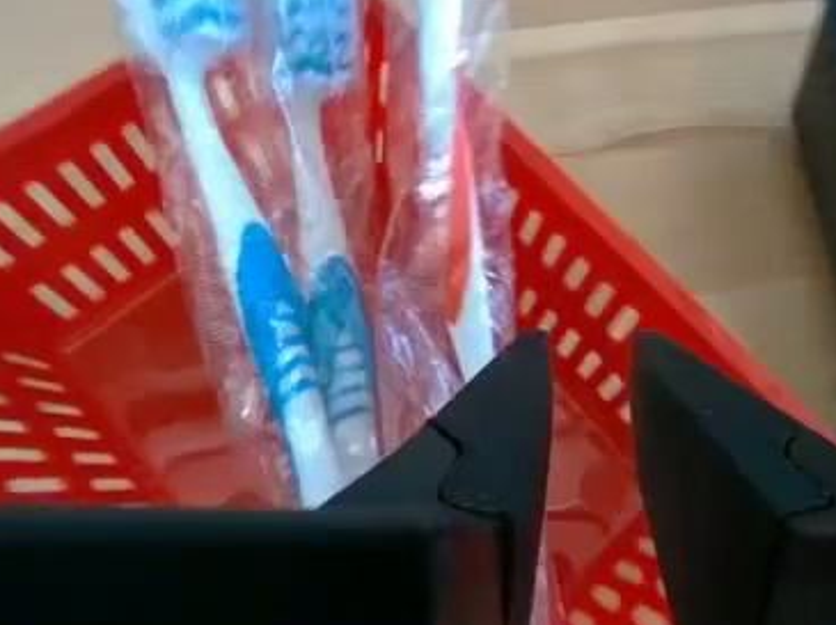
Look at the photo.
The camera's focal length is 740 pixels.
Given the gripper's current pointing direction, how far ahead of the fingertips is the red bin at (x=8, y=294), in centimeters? 4.5
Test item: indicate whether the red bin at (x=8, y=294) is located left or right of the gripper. left
